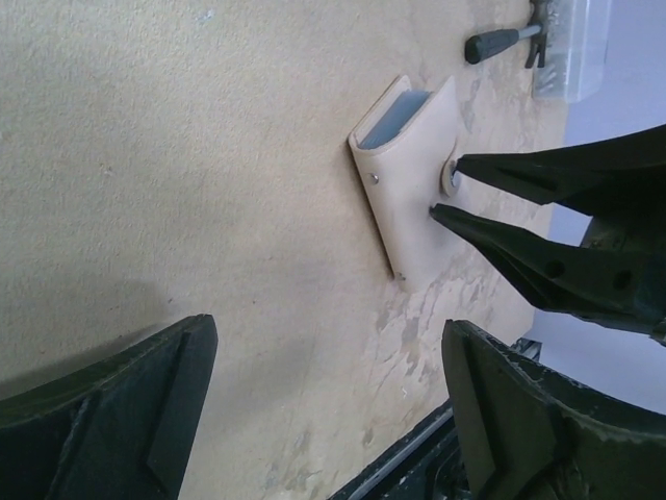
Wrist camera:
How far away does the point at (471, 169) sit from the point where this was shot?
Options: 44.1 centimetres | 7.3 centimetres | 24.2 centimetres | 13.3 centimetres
24.2 centimetres
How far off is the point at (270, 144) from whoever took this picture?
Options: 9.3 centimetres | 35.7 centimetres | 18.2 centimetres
18.2 centimetres
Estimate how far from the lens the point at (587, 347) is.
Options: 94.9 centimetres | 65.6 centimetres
65.6 centimetres
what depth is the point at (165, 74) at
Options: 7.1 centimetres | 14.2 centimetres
14.2 centimetres
